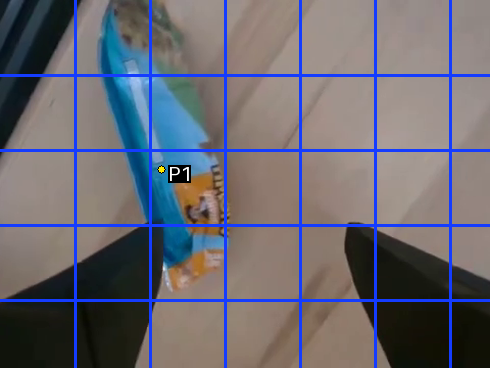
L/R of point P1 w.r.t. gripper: left
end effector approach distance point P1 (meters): 0.033
